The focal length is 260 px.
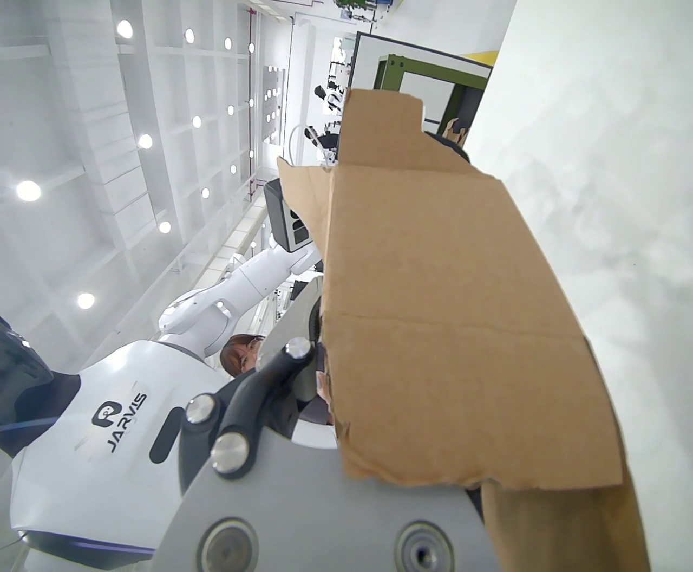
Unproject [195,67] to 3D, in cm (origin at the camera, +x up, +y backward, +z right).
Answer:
(368.8, -448.1, -266.1)

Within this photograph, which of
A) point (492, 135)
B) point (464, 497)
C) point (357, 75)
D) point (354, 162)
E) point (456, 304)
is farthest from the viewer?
point (357, 75)

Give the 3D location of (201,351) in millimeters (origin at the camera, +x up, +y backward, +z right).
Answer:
(-163, -492, -273)

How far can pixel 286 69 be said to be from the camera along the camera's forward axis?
19.270 feet

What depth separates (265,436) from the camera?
0.06 meters

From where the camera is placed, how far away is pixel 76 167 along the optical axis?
3.37 meters

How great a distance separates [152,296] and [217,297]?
16.586ft

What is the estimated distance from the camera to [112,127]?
11.648 feet

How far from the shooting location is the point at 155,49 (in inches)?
142.43

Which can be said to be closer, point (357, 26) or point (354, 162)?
point (354, 162)

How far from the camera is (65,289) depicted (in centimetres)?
335.3

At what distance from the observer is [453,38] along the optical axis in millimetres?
1894

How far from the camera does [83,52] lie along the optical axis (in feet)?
9.52

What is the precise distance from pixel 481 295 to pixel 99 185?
5.20 metres

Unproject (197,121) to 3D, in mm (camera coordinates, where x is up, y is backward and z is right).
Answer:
(2859, -4844, -2772)

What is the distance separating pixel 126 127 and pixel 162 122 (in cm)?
54.7

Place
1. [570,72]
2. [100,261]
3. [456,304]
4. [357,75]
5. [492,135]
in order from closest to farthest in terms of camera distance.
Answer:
[456,304] → [570,72] → [492,135] → [357,75] → [100,261]

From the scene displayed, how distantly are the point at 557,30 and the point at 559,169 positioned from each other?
0.20m

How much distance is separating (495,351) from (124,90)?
5658 mm

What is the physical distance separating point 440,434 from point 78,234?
17.321 ft

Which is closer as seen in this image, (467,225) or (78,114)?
(467,225)

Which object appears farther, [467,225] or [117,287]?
[117,287]

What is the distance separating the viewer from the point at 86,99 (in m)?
3.12
